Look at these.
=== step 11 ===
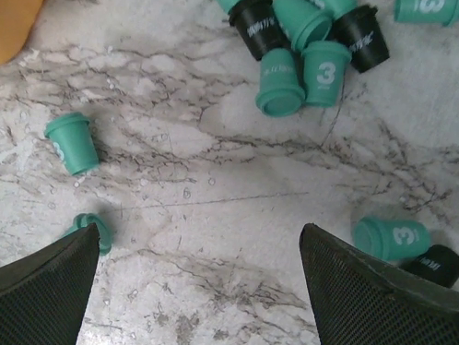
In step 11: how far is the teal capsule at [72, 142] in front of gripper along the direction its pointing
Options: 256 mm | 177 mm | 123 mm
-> 123 mm
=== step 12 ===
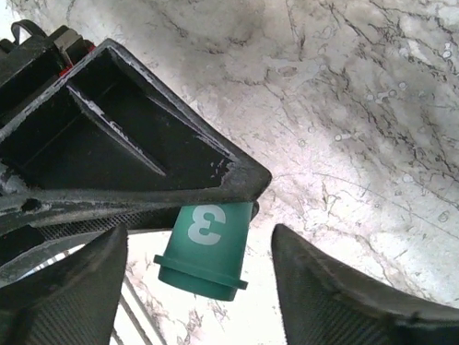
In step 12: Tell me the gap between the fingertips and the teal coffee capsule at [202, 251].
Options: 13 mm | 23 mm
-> 23 mm
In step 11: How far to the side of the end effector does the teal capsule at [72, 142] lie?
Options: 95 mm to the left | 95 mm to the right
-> 95 mm to the left
